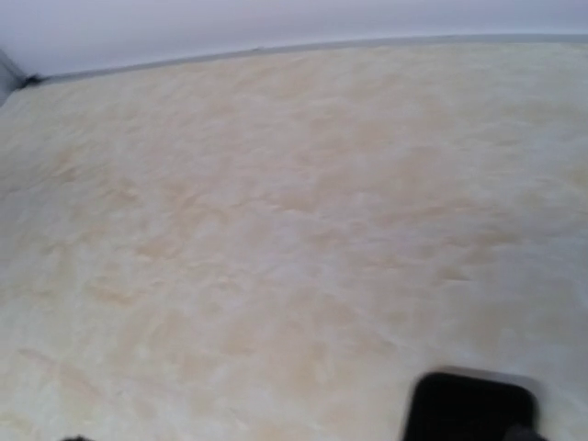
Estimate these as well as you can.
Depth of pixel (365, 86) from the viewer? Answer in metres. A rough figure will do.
0.45
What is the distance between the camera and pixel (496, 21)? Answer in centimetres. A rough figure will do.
44
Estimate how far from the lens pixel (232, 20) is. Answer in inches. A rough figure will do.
22
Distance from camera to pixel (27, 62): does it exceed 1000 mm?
no
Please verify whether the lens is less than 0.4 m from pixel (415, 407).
yes
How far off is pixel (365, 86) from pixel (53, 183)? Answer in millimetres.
394
